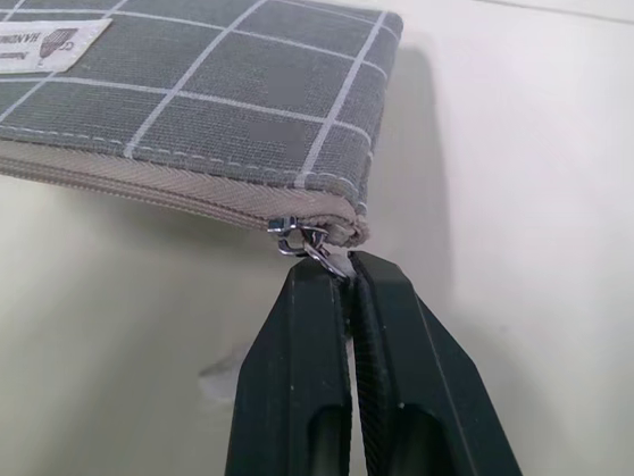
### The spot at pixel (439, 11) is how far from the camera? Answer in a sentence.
The camera is separated from the spot at pixel (439, 11) by 22.7cm.

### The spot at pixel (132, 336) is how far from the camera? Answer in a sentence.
The camera is separated from the spot at pixel (132, 336) by 12.5cm.

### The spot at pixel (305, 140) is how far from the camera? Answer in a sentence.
The camera is separated from the spot at pixel (305, 140) by 10.1cm.

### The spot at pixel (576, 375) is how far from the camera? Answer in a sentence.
The camera is separated from the spot at pixel (576, 375) by 12.1cm.

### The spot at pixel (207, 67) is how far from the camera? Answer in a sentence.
The camera is separated from the spot at pixel (207, 67) by 12.2cm.

